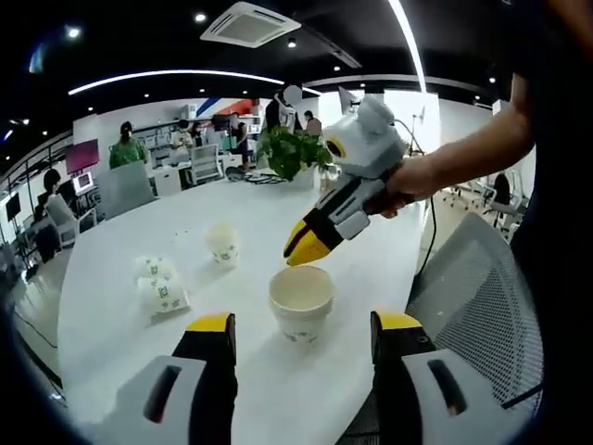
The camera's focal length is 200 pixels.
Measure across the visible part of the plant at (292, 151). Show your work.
Actual size: about 22.9 cm
Edges: (276, 172), (308, 133)
Size in the image = sqrt((308 - 276)^2 + (172 - 133)^2) = 50 px
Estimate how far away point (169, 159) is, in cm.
399.3
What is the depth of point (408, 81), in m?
3.663
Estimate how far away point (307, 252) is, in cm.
20.9
